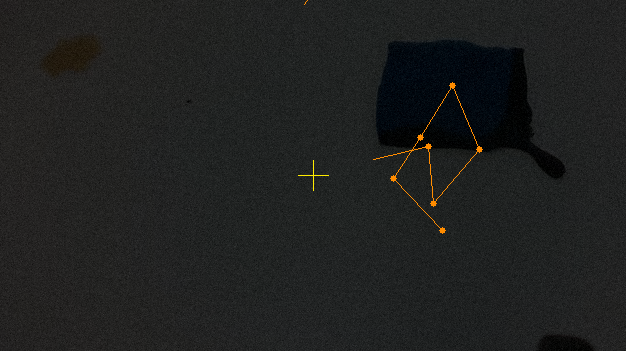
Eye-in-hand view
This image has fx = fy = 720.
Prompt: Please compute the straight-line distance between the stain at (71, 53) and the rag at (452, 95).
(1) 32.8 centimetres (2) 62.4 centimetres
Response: 1

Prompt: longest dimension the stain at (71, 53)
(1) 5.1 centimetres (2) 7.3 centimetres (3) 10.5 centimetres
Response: 1

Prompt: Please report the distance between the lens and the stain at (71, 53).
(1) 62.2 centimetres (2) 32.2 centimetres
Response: 1

